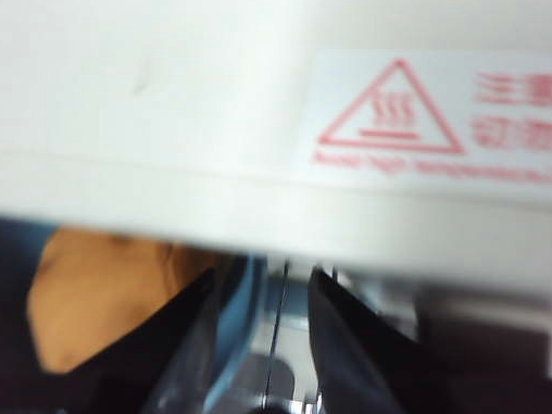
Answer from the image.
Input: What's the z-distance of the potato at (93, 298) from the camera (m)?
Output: 0.158 m
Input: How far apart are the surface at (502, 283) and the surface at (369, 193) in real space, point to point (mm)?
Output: 21 mm
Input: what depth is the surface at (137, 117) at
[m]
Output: 0.085 m
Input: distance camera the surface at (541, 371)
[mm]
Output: 104 mm
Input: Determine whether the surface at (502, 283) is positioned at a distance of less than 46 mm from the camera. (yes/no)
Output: no
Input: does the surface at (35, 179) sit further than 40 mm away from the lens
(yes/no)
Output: yes
